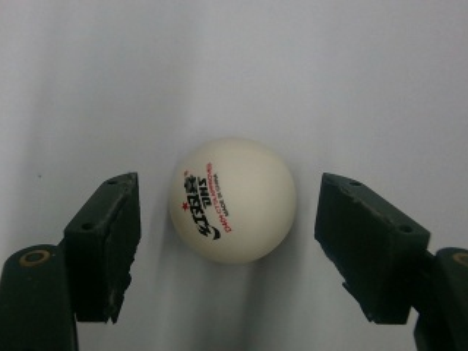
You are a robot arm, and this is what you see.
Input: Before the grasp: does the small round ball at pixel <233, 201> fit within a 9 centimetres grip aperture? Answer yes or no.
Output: Yes
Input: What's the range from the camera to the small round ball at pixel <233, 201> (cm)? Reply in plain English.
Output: The photo places the small round ball at pixel <233, 201> at a depth of 8.0 centimetres.
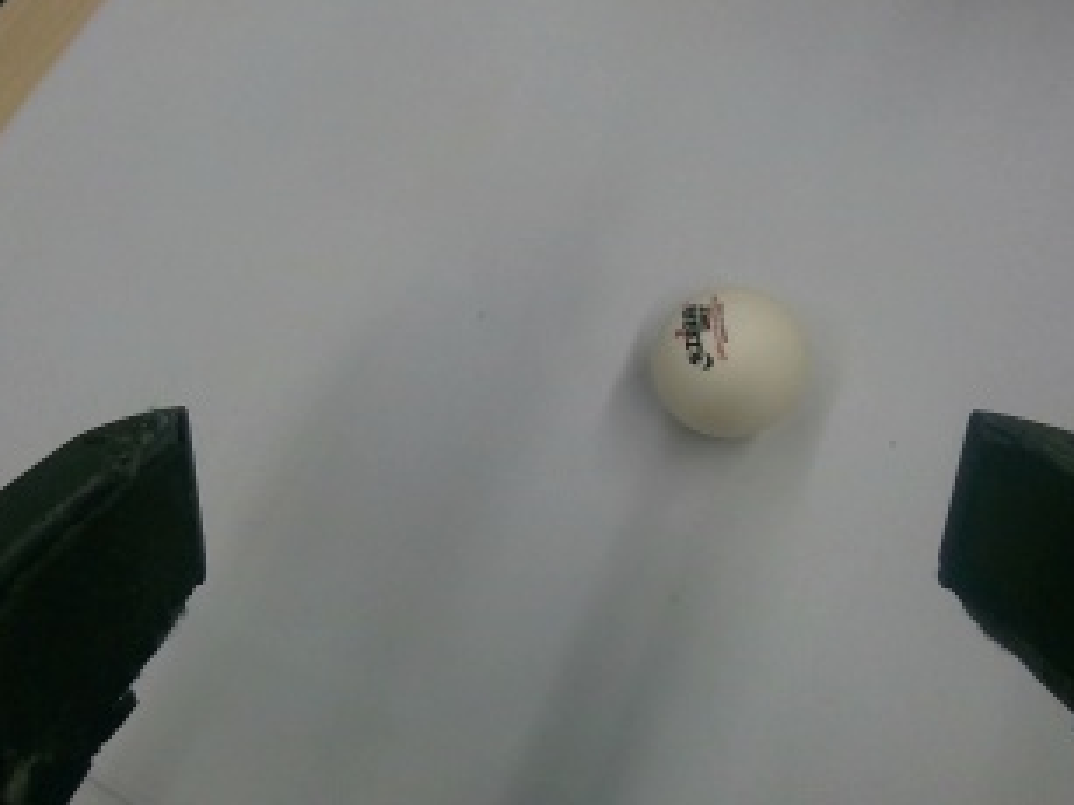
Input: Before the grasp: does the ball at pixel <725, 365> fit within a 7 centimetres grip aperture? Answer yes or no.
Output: Yes
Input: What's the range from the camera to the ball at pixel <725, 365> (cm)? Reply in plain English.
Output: The photo places the ball at pixel <725, 365> at a depth of 18.9 centimetres.
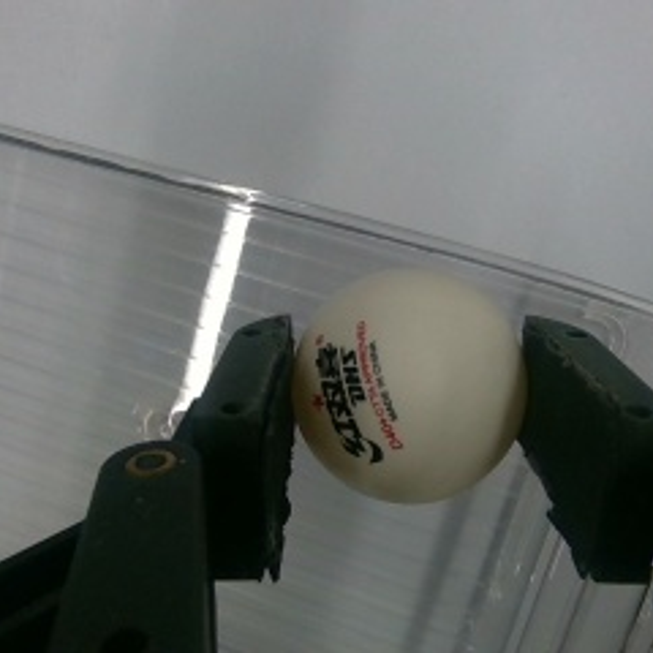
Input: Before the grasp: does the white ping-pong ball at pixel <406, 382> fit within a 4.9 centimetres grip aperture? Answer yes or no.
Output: Yes
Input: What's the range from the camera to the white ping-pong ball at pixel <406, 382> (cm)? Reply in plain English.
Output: The photo places the white ping-pong ball at pixel <406, 382> at a depth of 7.8 centimetres.
